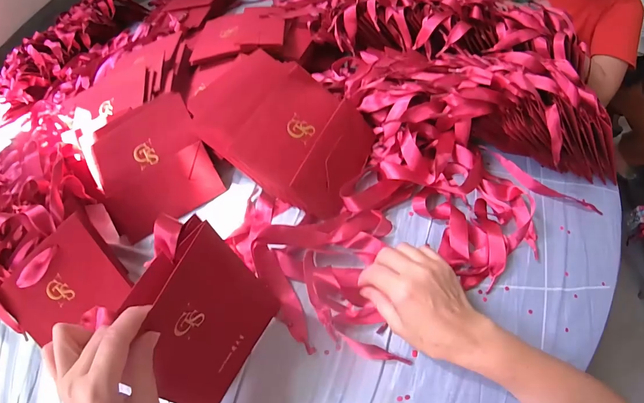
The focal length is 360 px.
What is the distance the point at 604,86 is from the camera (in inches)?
20.64

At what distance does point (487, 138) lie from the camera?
1.412ft

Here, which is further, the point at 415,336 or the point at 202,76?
the point at 202,76

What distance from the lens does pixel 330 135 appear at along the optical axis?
1.313 feet

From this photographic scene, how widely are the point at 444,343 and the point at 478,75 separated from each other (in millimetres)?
341

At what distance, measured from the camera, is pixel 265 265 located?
0.356 metres

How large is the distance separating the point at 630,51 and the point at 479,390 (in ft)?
2.482

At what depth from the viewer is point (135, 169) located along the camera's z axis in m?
0.397

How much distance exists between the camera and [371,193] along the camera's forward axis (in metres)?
0.405

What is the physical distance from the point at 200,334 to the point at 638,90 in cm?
172.1

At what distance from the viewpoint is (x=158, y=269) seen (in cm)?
24.0

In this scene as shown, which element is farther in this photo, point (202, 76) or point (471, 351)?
point (202, 76)

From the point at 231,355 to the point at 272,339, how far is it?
45 mm

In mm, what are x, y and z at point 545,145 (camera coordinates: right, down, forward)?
(289, -84, 400)

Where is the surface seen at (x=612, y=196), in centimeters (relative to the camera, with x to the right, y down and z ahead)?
(44.6, -2.6, 41.7)

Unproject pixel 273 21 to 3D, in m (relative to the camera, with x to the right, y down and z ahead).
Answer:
(-0.080, -0.285, 0.509)

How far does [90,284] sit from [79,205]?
106 millimetres

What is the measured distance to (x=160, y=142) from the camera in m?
0.404

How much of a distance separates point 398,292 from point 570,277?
0.248 metres

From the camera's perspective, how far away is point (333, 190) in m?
0.398
